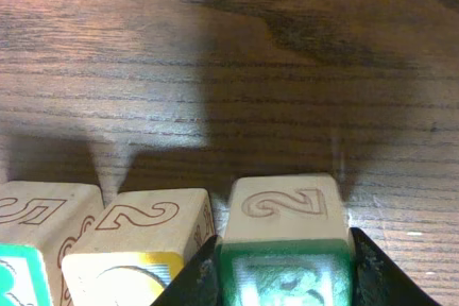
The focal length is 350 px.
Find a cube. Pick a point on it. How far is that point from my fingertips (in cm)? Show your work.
Where the fingertips would meet: pixel (277, 264), depth ≈ 9.5 cm
Cube: pixel (285, 254), depth ≈ 7.5 cm
Ahead = object depth − fingertip depth = 7.5 − 9.5 = -2.0 cm
Right of the fingertips ≈ 0.2 cm
Down from the fingertips ≈ -0.9 cm
Distance = √(ahead² + right² + down²) = √((-2.0)² + 0.2² + (-0.9)²) = 2.2 cm
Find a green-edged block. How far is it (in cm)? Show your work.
Pixel: (285, 277)
Edges: (222, 284), (351, 284)
Size in pixels = 351 − 222 = 129 px
True size ≈ 2.9 cm
Distance from the camera = focal length × true size / size in pixels = 350 × 2.9 / 129 = 7.9 cm
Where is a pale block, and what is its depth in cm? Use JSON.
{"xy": [152, 228], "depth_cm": 8.7}
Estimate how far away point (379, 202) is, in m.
0.107
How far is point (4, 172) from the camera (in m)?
0.105
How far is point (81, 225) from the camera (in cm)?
9.5
